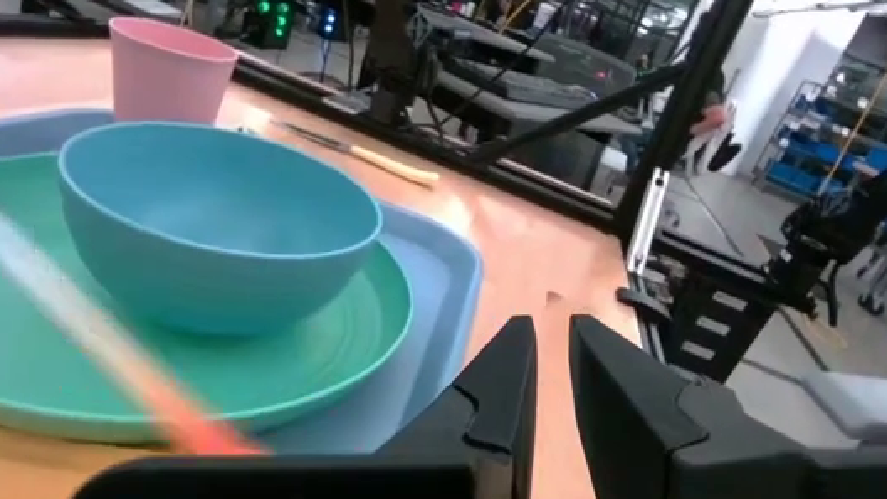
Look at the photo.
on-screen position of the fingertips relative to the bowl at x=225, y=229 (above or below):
below
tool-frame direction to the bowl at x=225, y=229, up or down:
down
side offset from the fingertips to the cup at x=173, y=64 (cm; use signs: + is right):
-23.5
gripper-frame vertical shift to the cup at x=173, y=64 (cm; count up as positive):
4.0
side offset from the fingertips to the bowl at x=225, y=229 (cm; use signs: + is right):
-17.3
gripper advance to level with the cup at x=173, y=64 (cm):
29.5
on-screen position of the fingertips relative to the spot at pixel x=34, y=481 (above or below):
above
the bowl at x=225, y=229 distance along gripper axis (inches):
8.3
